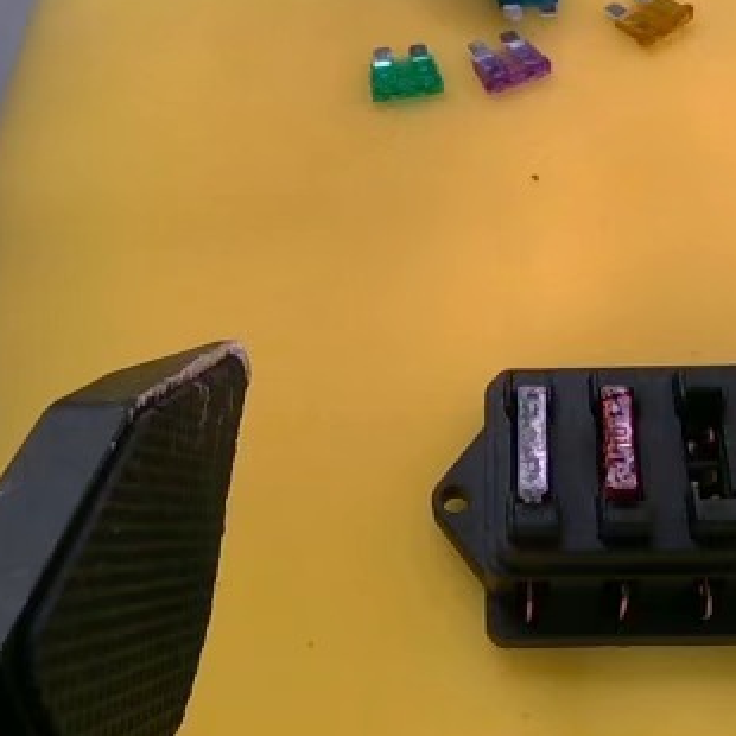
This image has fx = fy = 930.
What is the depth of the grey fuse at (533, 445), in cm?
18.3
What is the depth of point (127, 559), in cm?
7.0
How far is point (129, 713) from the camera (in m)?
0.070
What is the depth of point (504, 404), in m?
0.183
